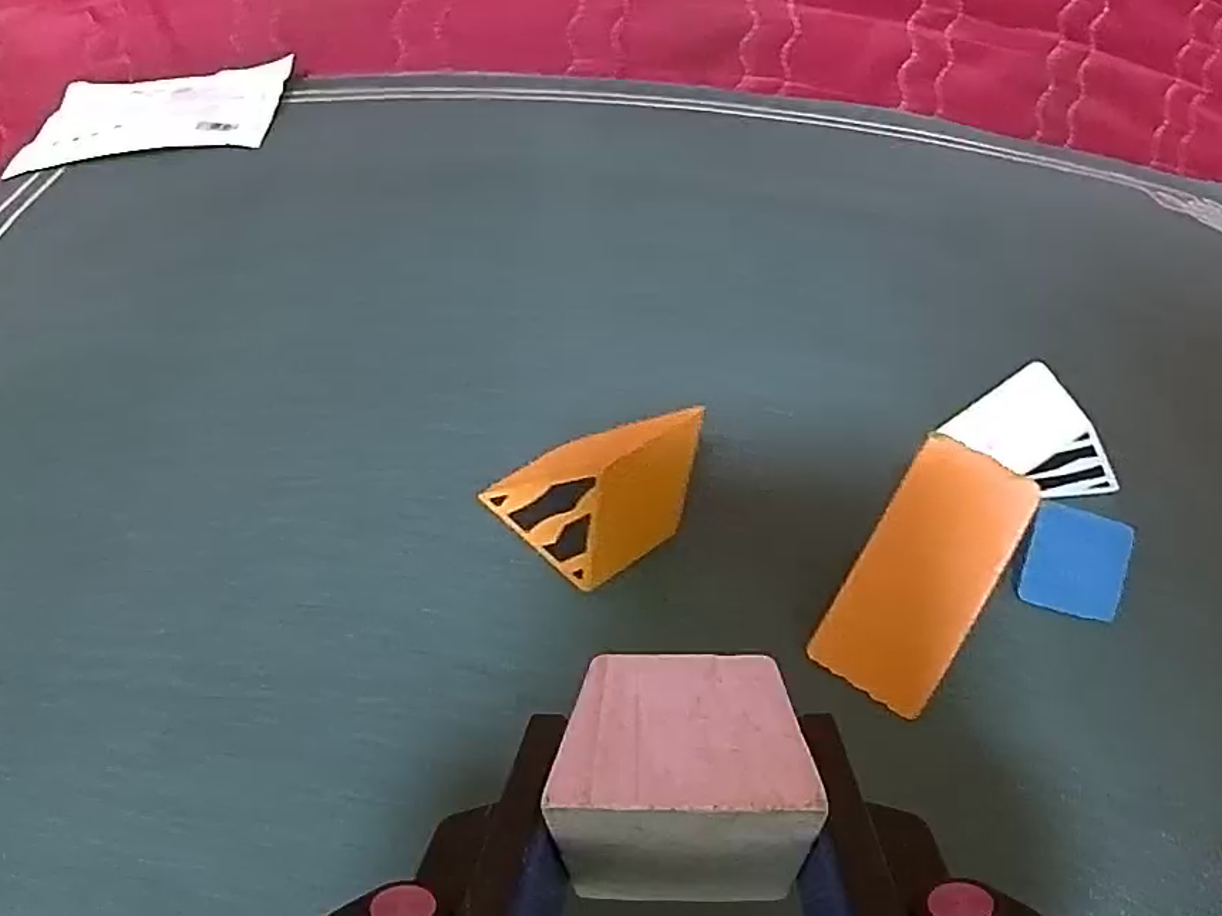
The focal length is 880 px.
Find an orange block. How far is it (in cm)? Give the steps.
Position in the image: (956, 515)
Edge pixels: (859, 688), (990, 460)
Span in pixels = sqrt((990 - 859)**2 + (688 - 460)**2) = 263 px
Real span ~ 5.8 cm
Distance from the camera = focal length * real span / span in pixels = 880 * 5.8 / 263 = 19.4 cm
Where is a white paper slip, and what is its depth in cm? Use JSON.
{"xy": [229, 104], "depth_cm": 37.2}
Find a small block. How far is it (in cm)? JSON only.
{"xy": [1076, 561], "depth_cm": 21.2}
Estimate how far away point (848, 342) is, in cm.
29.3
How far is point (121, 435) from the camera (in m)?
0.21
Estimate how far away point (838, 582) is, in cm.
21.2
